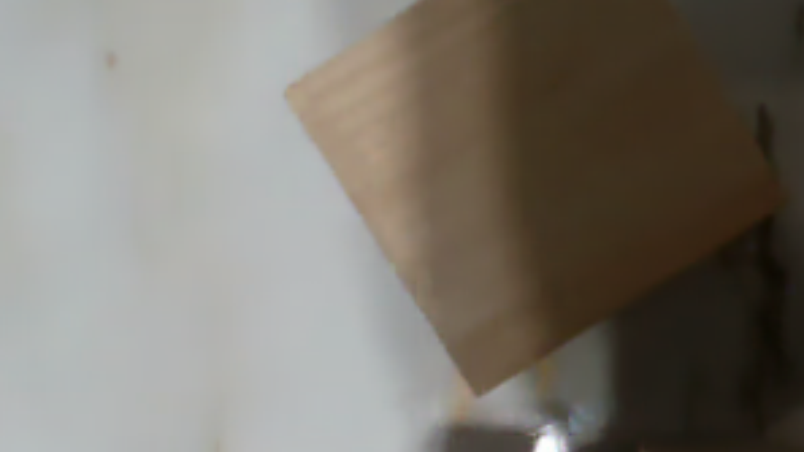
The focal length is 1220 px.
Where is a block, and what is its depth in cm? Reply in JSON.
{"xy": [529, 131], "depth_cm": 19.4}
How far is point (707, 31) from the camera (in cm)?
25.2
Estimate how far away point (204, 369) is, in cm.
25.6
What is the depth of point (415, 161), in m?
0.195
